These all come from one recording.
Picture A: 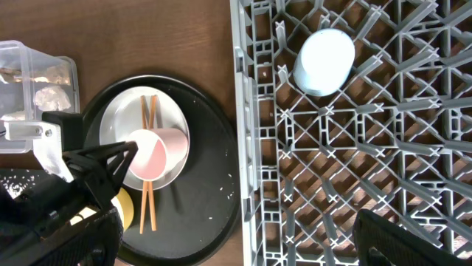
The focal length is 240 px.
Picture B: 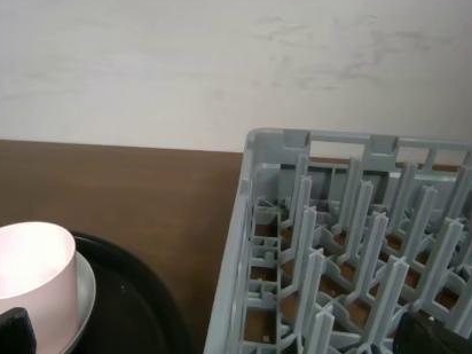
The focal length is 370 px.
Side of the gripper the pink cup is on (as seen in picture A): left
